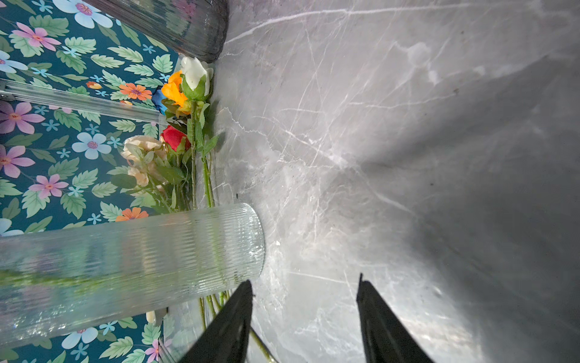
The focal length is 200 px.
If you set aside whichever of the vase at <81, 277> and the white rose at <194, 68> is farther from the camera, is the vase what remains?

Yes.

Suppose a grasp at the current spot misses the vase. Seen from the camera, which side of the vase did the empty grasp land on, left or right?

Right.

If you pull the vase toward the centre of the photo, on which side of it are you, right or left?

Right.

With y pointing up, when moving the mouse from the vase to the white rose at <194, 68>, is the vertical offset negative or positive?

Positive.

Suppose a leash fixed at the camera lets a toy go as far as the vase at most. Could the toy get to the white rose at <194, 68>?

No.

